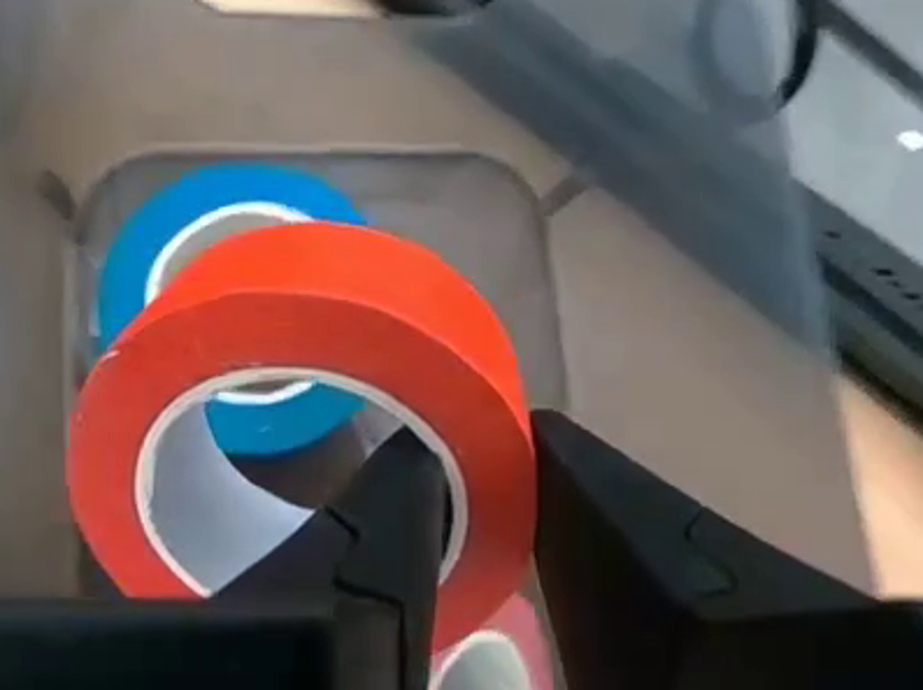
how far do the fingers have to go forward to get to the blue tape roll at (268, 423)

1.5 inches

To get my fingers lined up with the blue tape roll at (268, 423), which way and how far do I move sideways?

1.5 inches to the left

